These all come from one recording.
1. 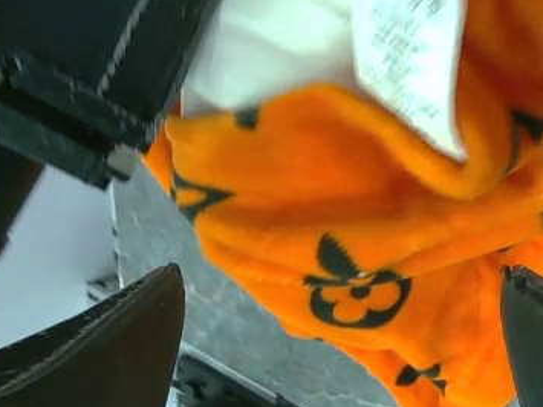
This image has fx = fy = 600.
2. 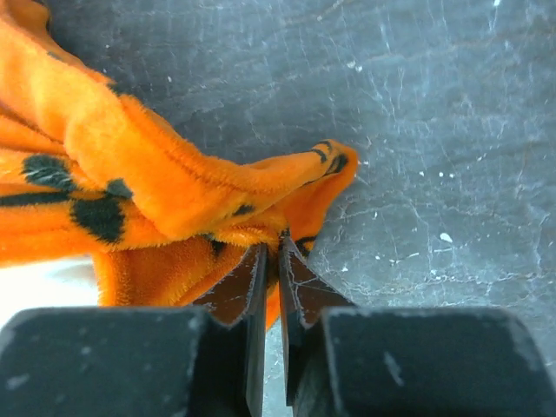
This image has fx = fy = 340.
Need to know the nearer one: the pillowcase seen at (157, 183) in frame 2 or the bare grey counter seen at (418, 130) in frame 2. pillowcase
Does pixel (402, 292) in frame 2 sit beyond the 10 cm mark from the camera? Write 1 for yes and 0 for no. 1
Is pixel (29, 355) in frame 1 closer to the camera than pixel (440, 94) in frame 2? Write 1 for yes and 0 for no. 1
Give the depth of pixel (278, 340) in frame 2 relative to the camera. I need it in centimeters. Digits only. 27.1
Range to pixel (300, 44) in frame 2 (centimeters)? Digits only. 27.9
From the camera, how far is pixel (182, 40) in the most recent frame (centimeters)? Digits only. 30.6
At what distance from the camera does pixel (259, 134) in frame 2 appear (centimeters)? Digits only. 28.4
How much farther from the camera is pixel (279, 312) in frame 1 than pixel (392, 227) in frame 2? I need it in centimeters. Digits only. 6.2
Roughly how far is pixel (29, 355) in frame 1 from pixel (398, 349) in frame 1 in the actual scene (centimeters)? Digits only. 26.9
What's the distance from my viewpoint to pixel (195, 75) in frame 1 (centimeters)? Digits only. 23.0
